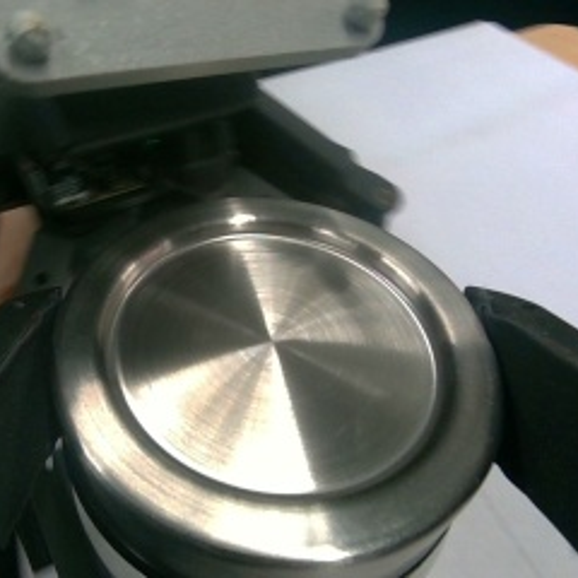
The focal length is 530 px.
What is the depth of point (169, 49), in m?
0.076
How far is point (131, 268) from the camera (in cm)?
8.5
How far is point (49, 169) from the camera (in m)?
0.115
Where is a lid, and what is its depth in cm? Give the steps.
Position in the image: (270, 362)
Edges: (61, 387), (494, 387)
Size in pixels = 494 - 61 = 433 px
Physical size: about 6.2 cm
Depth = focal length * physical size / size in pixels = 530 * 6.2 / 433 = 7.6 cm
